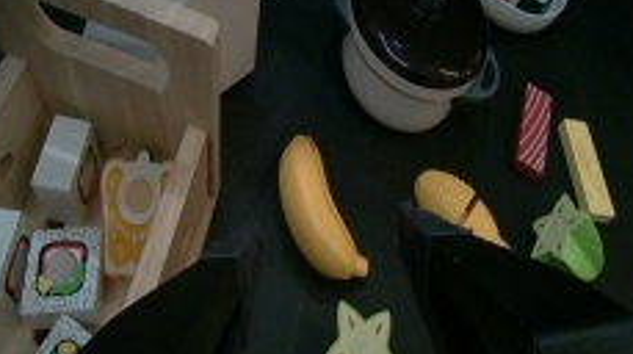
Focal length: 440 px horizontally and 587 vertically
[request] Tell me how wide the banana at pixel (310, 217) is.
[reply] 1.2 inches
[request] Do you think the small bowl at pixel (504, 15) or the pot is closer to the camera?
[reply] the pot
